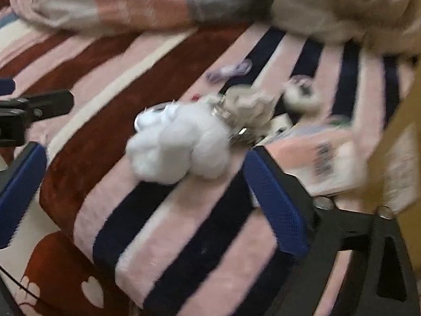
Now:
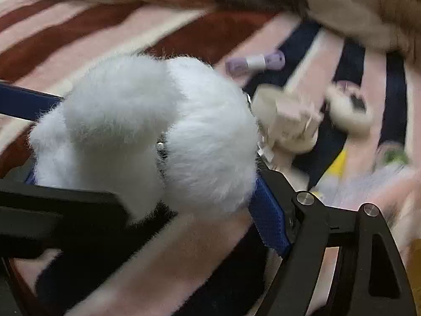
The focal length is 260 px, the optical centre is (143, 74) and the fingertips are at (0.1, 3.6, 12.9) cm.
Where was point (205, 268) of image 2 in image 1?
[206, 208]
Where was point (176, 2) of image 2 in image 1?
[164, 29]
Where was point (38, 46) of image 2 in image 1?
[62, 78]
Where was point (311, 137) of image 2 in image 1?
[267, 116]
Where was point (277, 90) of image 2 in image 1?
[245, 88]
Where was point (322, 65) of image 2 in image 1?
[282, 66]
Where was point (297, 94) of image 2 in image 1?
[260, 89]
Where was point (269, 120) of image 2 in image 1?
[235, 112]
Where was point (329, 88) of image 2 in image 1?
[284, 82]
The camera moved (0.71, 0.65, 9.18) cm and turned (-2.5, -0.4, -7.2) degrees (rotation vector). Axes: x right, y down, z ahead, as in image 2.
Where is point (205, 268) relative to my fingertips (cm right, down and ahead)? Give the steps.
In image 1: (206, 208)
Lens distortion: too large to triangulate
Depth by eye ≈ 10.8 cm
Right of the camera ≈ 3.4 cm
Down from the camera ≈ 10.4 cm
Offset = (right, down, depth) − fingertips = (3.4, 10.4, 10.8) − (0.1, 3.6, 12.9) = (3.3, 6.8, -2.1) cm
Between the fingers? no
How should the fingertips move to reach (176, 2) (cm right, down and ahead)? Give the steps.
In image 1: (164, 29)
Lens distortion: too large to triangulate
Depth by eye ≈ 33.5 cm
Right of the camera ≈ 4.4 cm
Down from the camera ≈ -9.7 cm
Offset = (right, down, depth) − fingertips = (4.4, -9.7, 33.5) − (0.1, 3.6, 12.9) = (4.3, -13.3, 20.6) cm
Between the fingers? no
